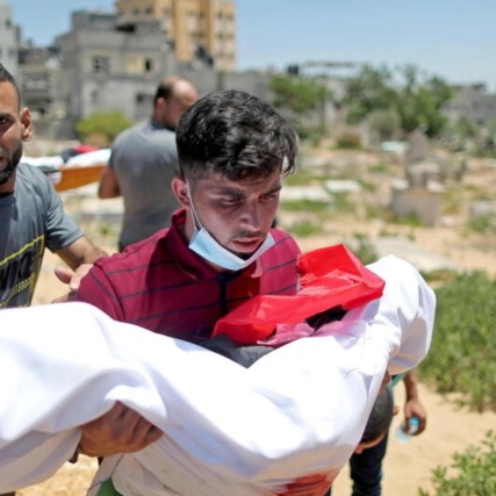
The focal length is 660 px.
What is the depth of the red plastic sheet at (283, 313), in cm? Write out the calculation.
Edges: (214, 336), (360, 261)
Physical size ≈ 35.2 cm
Apparent size = sqrt((360 - 214)^2 + (336 - 261)^2) = 164 px
Distance from the camera = focal length * physical size / apparent size = 660 * 35.2 / 164 = 141.7 cm
